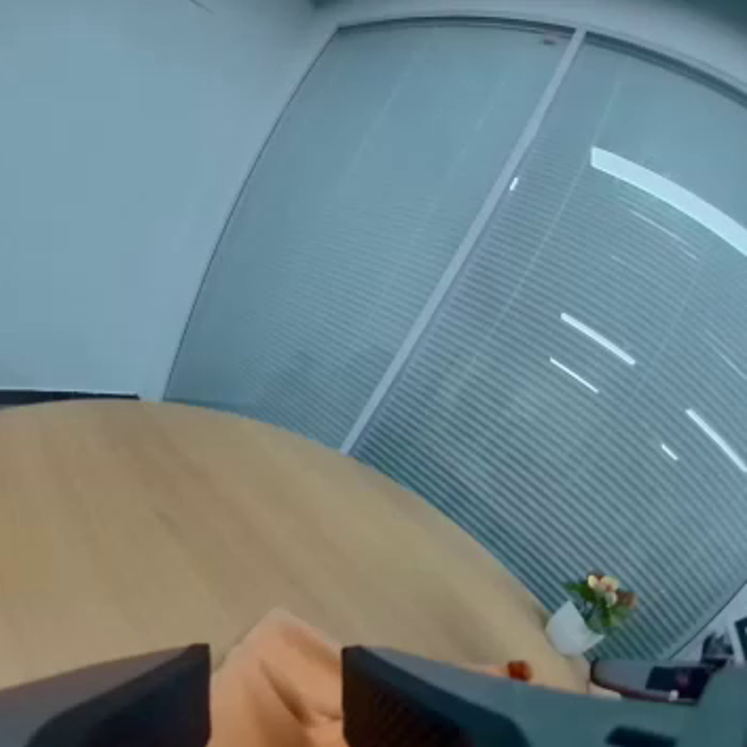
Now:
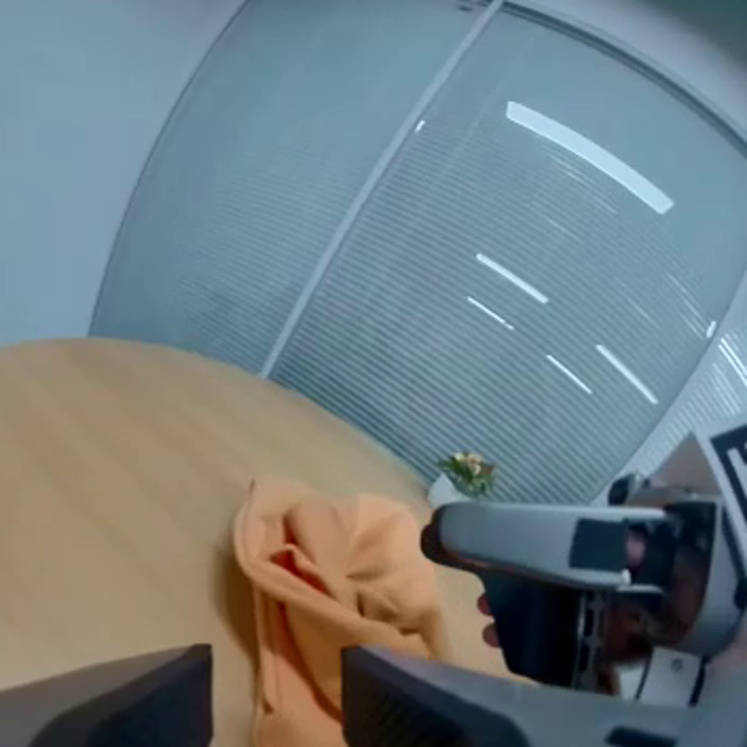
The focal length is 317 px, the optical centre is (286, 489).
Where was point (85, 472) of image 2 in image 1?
[73, 661]
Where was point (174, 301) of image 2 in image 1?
[253, 359]
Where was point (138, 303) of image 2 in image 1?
[216, 359]
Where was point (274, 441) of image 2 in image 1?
[368, 566]
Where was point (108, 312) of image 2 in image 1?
[187, 366]
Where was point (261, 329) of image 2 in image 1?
[345, 394]
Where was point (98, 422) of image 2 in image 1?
[116, 550]
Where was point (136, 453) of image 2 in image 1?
[163, 616]
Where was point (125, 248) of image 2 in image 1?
[207, 302]
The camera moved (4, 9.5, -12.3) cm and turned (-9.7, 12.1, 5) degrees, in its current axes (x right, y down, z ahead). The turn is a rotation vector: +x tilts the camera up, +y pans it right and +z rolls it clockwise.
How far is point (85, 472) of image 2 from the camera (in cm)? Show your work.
Same point in image 1: (73, 661)
Lens distortion: too large to triangulate
Depth ≈ 25.1 cm
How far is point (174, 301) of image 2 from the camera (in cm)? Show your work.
Same point in image 1: (253, 359)
Lens distortion: too large to triangulate
Depth ≈ 115.3 cm
